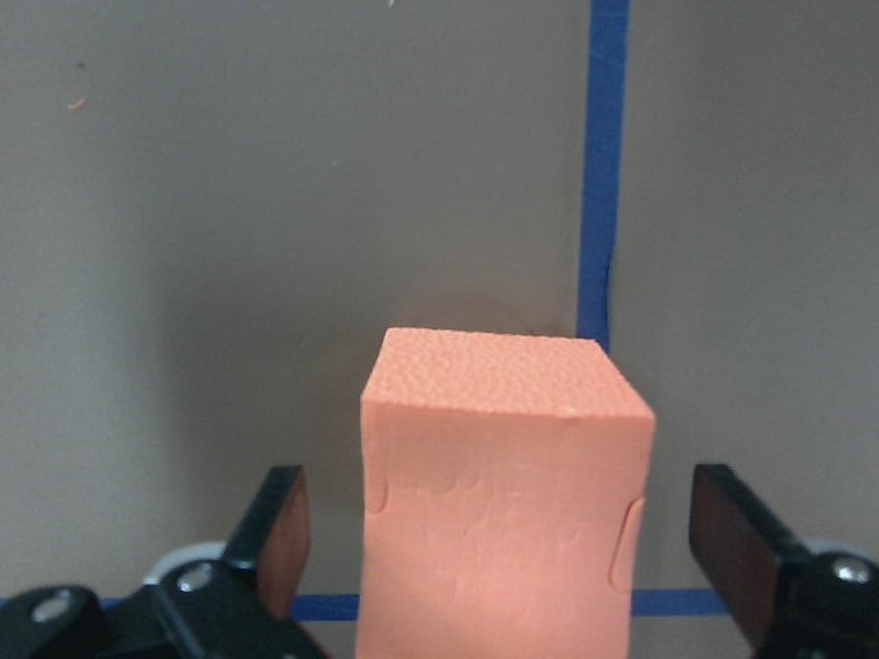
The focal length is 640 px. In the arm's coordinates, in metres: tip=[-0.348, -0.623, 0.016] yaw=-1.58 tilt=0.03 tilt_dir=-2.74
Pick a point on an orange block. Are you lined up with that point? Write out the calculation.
Orange block: pixel (508, 445)
Where the gripper would land: (497, 482)
Offset right in the image ≈ 0.001 m
Offset up in the image ≈ 0.022 m
Image right, in the arm's axes = (cos(yaw), sin(yaw)) = (cos(-1.58), sin(-1.58)) = (-0.009, -1.000)
Image up, in the arm's axes = (-sin(yaw), cos(yaw)) = (1.000, -0.009)
Move = offset right * image right + offset up * image up = 0.001 * (-0.009, -1.000) + 0.022 * (1.000, -0.009) = (0.022, -0.001) m
New position = tip + move = (-0.348, -0.623) + (0.022, -0.001) = (-0.326, -0.624) m
Length of the move = sqrt(0.022^2 + (-0.001)^2) = 0.022 m
Lined up (within 0.02 m)? 0.022 >= 0.02, so no
